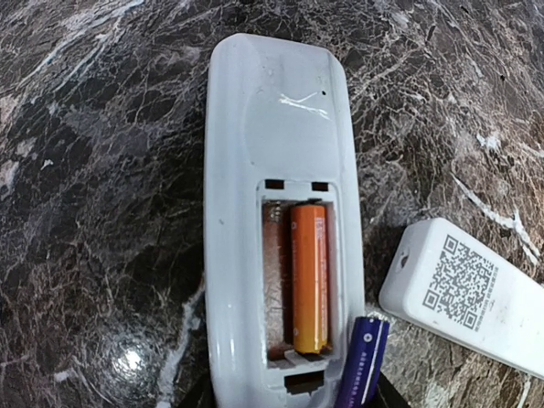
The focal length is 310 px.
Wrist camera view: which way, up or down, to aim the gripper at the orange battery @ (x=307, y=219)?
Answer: Go up.
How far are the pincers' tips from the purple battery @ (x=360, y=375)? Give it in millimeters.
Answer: 28 millimeters away.
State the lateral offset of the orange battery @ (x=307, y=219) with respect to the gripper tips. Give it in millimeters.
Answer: Should be 4 millimeters right.
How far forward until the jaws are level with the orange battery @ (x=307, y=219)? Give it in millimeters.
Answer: About 17 millimeters, forward only.
